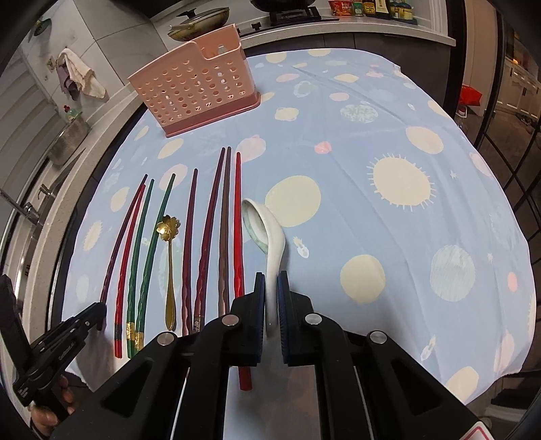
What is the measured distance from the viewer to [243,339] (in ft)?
0.231

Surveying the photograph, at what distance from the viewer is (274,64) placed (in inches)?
15.31

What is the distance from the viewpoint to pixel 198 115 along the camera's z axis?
294 mm

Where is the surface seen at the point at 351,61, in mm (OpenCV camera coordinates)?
(176, -368, 330)

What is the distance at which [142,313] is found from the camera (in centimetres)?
16.6

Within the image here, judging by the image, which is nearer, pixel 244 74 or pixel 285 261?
pixel 285 261

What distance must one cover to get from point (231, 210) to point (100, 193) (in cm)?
33.9

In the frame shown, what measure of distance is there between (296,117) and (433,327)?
0.272m

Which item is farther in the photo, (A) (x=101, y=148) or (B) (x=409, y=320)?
(A) (x=101, y=148)

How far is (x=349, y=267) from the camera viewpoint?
0.144 meters

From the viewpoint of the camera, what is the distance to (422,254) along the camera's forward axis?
130mm

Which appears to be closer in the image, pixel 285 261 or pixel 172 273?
pixel 285 261

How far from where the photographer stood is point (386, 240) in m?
0.144

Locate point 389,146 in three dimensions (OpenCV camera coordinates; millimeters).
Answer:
(127, -88, 189)

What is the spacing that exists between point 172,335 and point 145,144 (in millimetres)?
411

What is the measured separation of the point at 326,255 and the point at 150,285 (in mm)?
169

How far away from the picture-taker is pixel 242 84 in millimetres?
259

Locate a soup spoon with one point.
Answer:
(267, 234)
